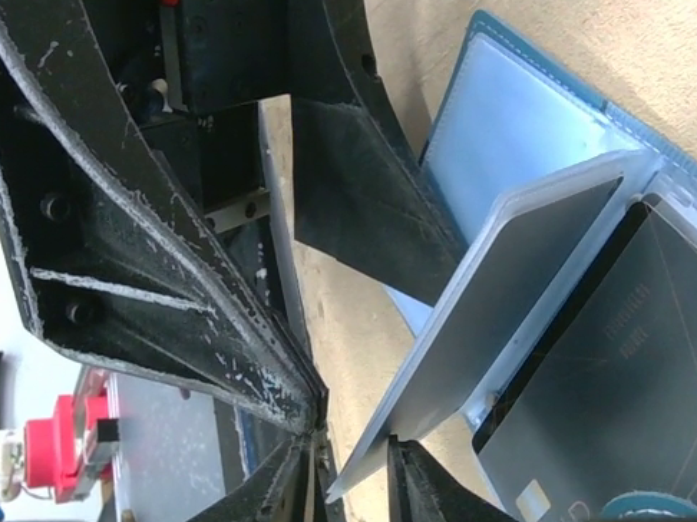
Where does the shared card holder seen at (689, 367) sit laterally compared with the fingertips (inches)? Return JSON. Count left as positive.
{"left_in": -2.8}
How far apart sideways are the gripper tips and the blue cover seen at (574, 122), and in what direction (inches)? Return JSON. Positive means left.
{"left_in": -2.2}
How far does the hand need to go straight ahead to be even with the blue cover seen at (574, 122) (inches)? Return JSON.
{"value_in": 2.2}
